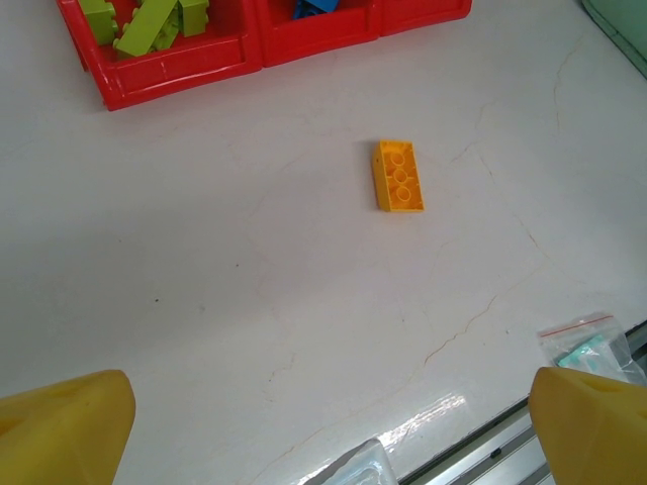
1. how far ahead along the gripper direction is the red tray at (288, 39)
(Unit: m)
Only counting the approach direction, the red tray at (288, 39) is forward of the fingertip plane by 0.284 meters.
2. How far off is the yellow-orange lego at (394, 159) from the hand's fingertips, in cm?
The Euclidean distance from the gripper fingertips to the yellow-orange lego at (394, 159) is 27.6 centimeters.
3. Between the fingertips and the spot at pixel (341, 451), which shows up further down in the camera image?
The spot at pixel (341, 451) is further down in the camera image.
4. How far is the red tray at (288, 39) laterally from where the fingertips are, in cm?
The sideways correction needed to align the end effector with the red tray at (288, 39) is 3.2 centimeters to the left.
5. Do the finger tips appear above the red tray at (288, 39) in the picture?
No.
